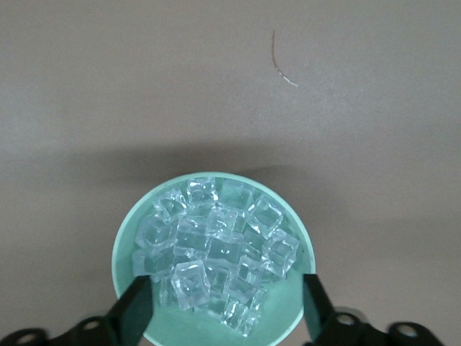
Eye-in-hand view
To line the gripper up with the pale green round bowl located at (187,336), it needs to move 32mm to the left.
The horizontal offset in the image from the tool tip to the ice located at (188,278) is 31mm to the left.
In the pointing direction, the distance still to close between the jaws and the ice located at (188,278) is 51mm.
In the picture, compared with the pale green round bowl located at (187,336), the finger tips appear higher.
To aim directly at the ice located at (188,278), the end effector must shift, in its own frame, down.
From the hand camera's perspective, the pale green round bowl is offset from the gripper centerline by 64mm down.
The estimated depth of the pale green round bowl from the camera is 217mm.
